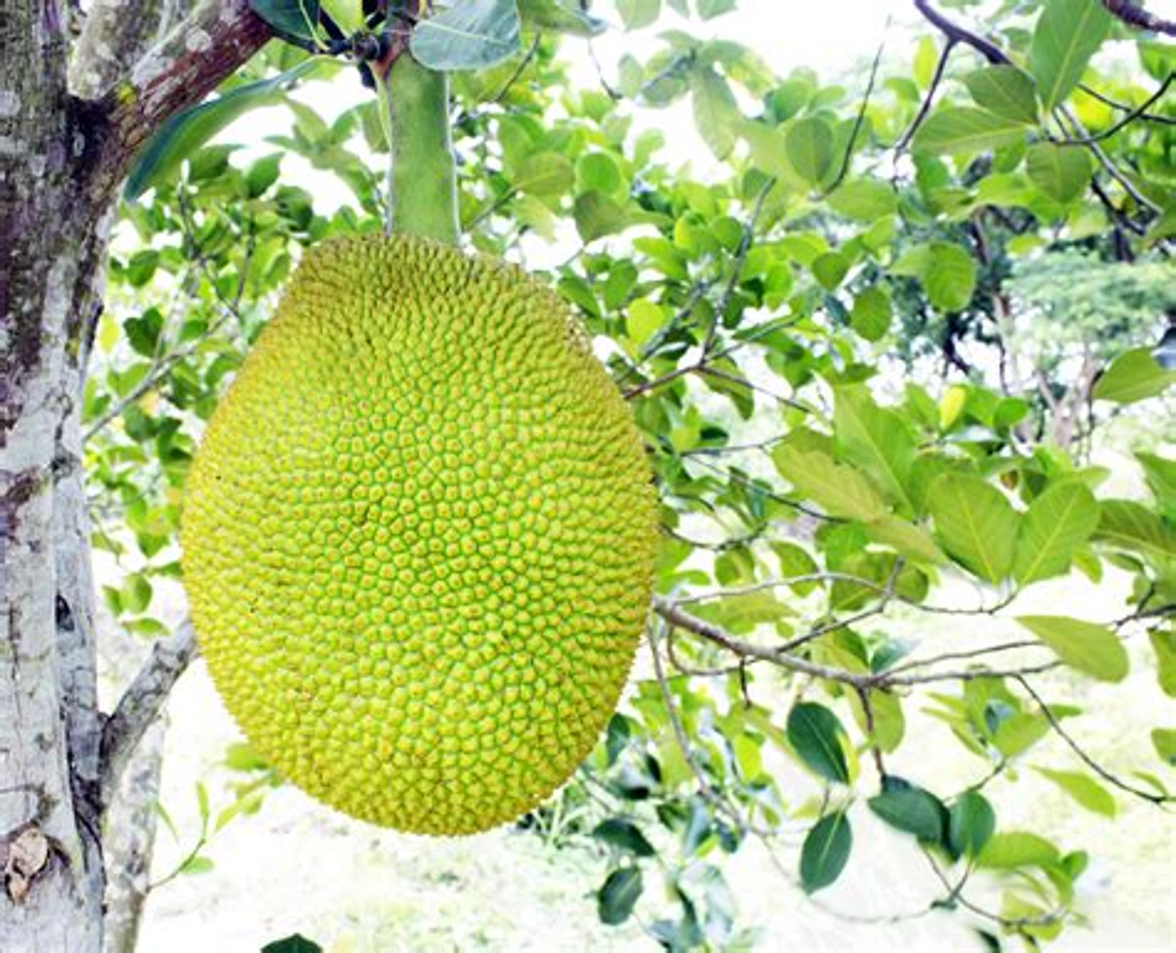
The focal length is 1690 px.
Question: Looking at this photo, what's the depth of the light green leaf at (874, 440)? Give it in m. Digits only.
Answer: 1.248

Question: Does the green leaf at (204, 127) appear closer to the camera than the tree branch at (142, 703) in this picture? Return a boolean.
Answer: True

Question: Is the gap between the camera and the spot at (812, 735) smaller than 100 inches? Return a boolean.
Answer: True

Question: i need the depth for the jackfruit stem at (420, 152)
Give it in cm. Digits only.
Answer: 126.0

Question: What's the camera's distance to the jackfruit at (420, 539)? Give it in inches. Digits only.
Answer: 43.8

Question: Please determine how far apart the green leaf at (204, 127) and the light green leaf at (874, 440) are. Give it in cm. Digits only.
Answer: 53.0

